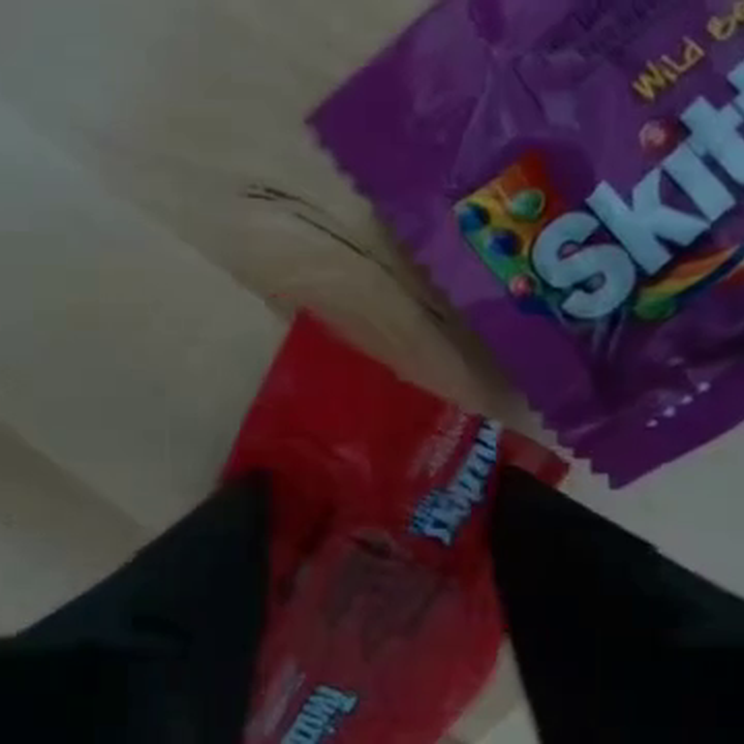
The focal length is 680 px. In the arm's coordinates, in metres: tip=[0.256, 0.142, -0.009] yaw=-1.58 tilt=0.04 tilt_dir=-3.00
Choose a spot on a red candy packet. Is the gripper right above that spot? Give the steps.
Red candy packet: pixel (383, 461)
Where the gripper would land: (368, 491)
Gap right in the picture ≈ 0.002 m
Gap up in the picture ≈ 0.007 m
Picture right, in the arm's axes = (cos(yaw), sin(yaw)) = (cos(-1.58), sin(-1.58)) = (-0.009, -1.000)
Picture up, in the arm's axes = (-sin(yaw), cos(yaw)) = (1.000, -0.009)
Move = gap right * picture right + gap up * picture up = 0.002 * (-0.009, -1.000) + 0.007 * (1.000, -0.009) = (0.007, -0.002) m
Target = tip + move = (0.256, 0.142) + (0.007, -0.002) = (0.263, 0.140) m
Distance to move = sqrt(0.007^2 + (-0.002)^2) = 0.007 m
Lined up (within 0.02 m)? 0.007 < 0.02, so yes
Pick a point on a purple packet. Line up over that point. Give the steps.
Purple packet: pixel (654, 168)
Where the gripper would land: (368, 491)
Gap right in the picture ≈ 0.035 m
Gap up in the picture ≈ 0.051 m
Picture right, in the arm's axes = (cos(yaw), sin(yaw)) = (cos(-1.58), sin(-1.58)) = (-0.009, -1.000)
Picture up, in the arm's axes = (-sin(yaw), cos(yaw)) = (1.000, -0.009)
Move = gap right * picture right + gap up * picture up = 0.035 * (-0.009, -1.000) + 0.051 * (1.000, -0.009) = (0.051, -0.035) m
Target = tip + move = (0.256, 0.142) + (0.051, -0.035) = (0.307, 0.107) m
Distance to move = sqrt(0.051^2 + (-0.035)^2) = 0.062 m
Lined up to begin with (within 0.02 m)? 0.062 >= 0.02, so no
